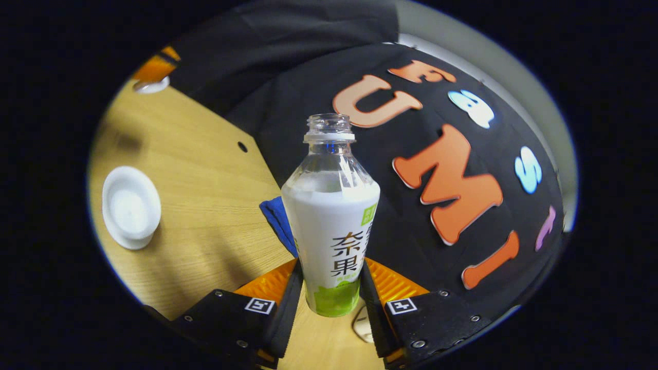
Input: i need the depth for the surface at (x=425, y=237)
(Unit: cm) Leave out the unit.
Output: 41.9
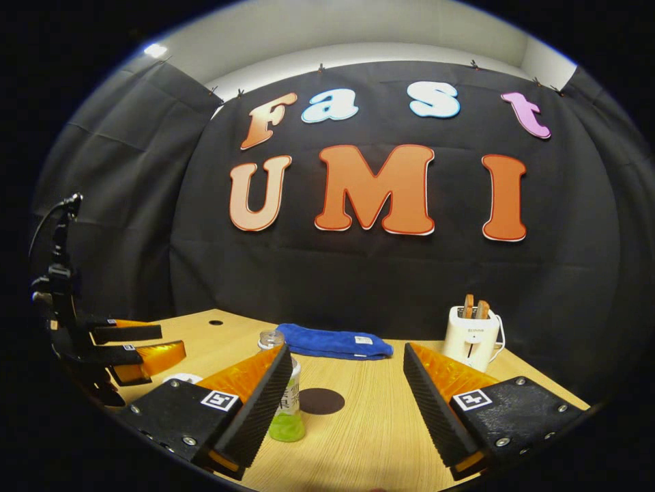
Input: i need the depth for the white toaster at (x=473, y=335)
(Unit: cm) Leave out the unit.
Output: 31.8
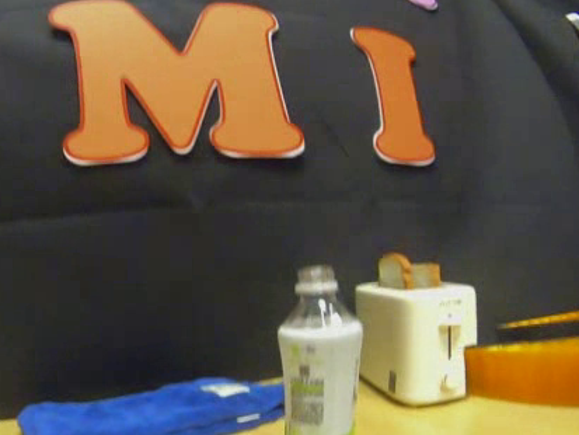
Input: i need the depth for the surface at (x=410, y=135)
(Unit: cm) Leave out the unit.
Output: 86.8
